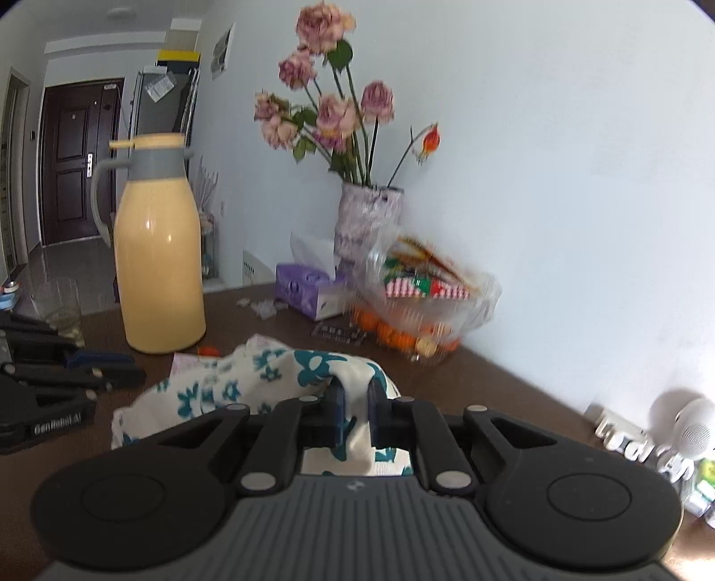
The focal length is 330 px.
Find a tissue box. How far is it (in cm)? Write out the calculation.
Location: (306, 289)
Edge pixels: (303, 313), (316, 269)
Span in the image = √((316 - 303)² + (313 - 269)²) = 46 px
Physical span ≈ 8.5 cm
Distance from the camera = focal length · physical span / span in the image = 330 · 8.5 / 46 = 61.0 cm
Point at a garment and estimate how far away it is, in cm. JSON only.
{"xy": [195, 394], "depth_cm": 16.3}
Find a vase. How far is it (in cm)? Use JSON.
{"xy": [366, 208], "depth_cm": 59.4}
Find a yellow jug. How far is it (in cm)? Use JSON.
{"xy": [157, 229], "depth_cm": 37.7}
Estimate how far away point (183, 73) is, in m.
2.06
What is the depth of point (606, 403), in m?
0.39
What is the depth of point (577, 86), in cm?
33.4
